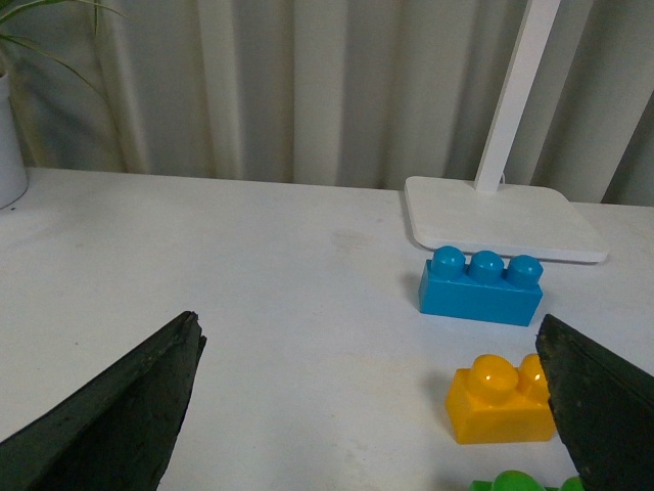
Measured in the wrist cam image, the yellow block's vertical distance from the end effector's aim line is 13.3 centimeters down.
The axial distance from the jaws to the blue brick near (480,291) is 20.0 centimeters.
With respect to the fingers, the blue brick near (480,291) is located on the right.
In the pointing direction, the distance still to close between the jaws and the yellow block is 8.5 centimeters.
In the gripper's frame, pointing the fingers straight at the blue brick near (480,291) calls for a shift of 12.0 centimeters to the right and 13.3 centimeters down.
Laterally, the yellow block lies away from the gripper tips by 9.1 centimeters to the right.
